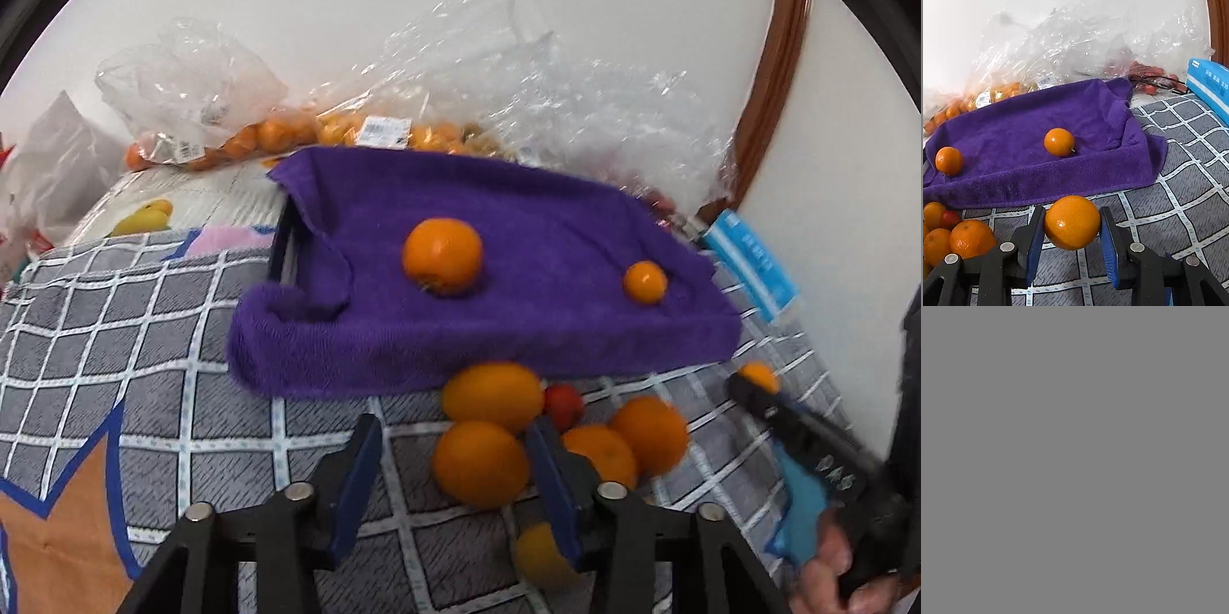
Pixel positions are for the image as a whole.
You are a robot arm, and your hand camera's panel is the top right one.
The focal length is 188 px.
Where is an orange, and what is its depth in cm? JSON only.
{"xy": [1072, 222], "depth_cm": 9.7}
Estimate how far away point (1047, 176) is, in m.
0.16
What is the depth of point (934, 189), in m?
0.17
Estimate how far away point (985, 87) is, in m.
0.39
